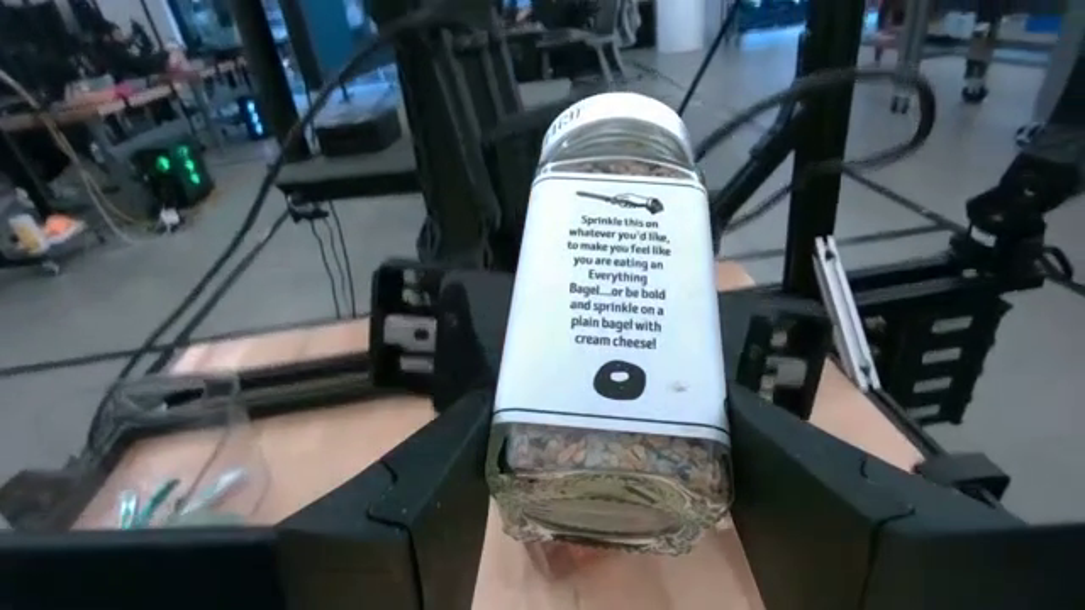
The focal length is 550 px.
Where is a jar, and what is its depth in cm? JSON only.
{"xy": [607, 460], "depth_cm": 8.9}
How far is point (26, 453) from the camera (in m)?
1.90
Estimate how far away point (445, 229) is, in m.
0.49
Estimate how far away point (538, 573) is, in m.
0.39
